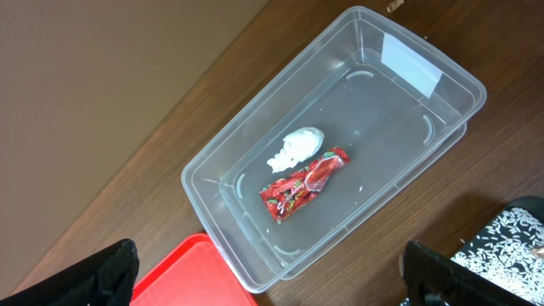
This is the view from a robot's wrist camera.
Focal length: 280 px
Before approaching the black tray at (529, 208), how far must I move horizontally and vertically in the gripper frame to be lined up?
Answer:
In gripper coordinates, pointing the fingers straight at the black tray at (529, 208) calls for a shift of 28.3 cm to the right and 10.9 cm down.
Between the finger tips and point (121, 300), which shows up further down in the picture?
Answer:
In the picture, point (121, 300) appears further down.
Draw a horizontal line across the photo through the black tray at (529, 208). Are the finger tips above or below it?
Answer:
In the photo, the finger tips are below the black tray at (529, 208).
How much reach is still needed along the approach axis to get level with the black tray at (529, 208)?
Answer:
Approx. 17.6 cm.
